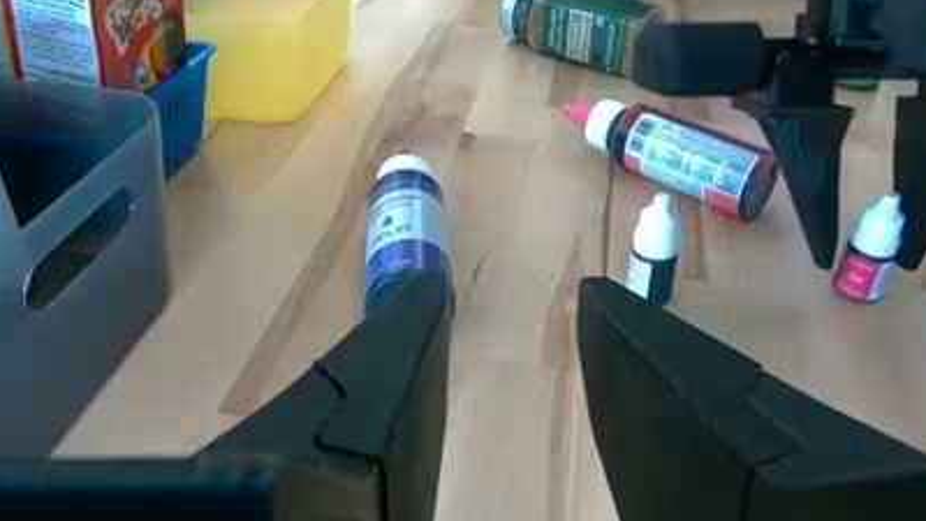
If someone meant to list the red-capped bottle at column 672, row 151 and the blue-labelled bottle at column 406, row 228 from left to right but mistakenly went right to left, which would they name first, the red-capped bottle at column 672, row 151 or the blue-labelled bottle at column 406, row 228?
the red-capped bottle

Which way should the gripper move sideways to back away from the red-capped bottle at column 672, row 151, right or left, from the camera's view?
left

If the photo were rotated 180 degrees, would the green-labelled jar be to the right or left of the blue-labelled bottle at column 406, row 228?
left

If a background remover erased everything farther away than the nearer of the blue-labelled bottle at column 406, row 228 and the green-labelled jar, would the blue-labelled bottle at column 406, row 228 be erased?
no

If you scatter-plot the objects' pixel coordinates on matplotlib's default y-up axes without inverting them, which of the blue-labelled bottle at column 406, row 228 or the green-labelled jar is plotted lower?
the green-labelled jar

